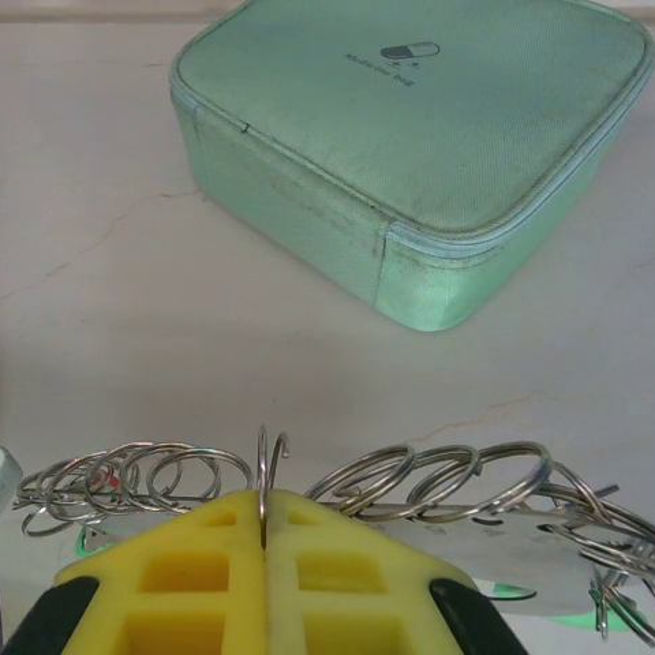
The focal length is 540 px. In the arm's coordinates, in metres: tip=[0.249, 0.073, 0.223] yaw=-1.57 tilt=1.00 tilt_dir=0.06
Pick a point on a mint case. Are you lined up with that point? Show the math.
Mint case: at (410, 142)
Going straight down, the gripper lands at: (295, 598)
Error right in the picture ~ 0.073 m
Error up in the picture ~ 0.226 m
Picture right, in the arm's axes = (cos(yaw), sin(yaw)) = (cos(-1.57), sin(-1.57)) = (0.001, -1.000)
Picture up, in the arm's axes = (-sin(yaw), cos(yaw)) = (1.000, 0.001)
Move = error right * picture right + error up * picture up = 0.073 * (0.001, -1.000) + 0.226 * (1.000, 0.001) = (0.226, -0.073) m
Target = tip + move = (0.249, 0.073) + (0.226, -0.073) = (0.475, 0.000) m
Distance to move = sqrt(0.226**2 + (-0.073)**2) = 0.237 m
Lined up (within 0.02 m)? 0.237 >= 0.02, so no
